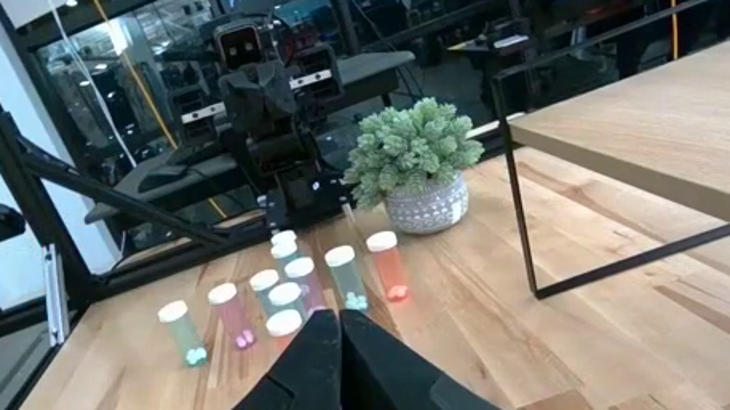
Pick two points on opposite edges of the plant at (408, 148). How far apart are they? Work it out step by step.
Physical span ≈ 12.6 cm
Endpoints: (352, 166), (468, 130)
Span in the image = sqrt((468 - 352)^2 + (166 - 130)^2) = 121 px
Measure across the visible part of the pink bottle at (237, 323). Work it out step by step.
Physical span ≈ 6.6 cm
Endpoints: (218, 286), (248, 345)
Span in the image = sqrt((248 - 218)^2 + (345 - 286)^2) = 66 px
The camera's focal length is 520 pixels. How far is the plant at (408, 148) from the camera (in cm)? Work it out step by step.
Distance = focal length * physical span / span in the image = 520 * 12.6 / 121 = 54.1 cm
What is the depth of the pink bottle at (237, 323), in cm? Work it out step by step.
Distance = focal length * physical span / span in the image = 520 * 6.6 / 66 = 52.0 cm
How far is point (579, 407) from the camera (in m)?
0.300
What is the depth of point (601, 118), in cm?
29.2
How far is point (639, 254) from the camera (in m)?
0.411
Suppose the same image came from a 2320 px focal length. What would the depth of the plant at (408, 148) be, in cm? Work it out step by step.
Distance = focal length * physical span / span in the image = 2320 * 12.6 / 121 = 241.6 cm
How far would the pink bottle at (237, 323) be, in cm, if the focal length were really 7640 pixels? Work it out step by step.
Distance = focal length * physical span / span in the image = 7640 * 6.6 / 66 = 764.0 cm
